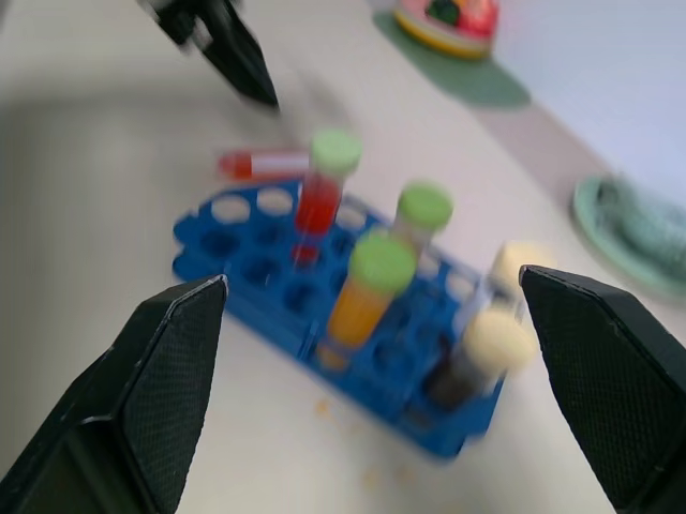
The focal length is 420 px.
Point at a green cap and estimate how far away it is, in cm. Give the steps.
Location: (424, 206)
Edges: (401, 196), (451, 213)
Size in the image = √((451 - 401)² + (213 - 196)²) = 53 px
Real size ≈ 3.3 cm
Depth = focal length · real size / size in the image = 420 · 3.3 / 53 = 26.2 cm
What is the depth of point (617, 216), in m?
0.496
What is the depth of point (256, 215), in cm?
31.4
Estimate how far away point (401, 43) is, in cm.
73.8
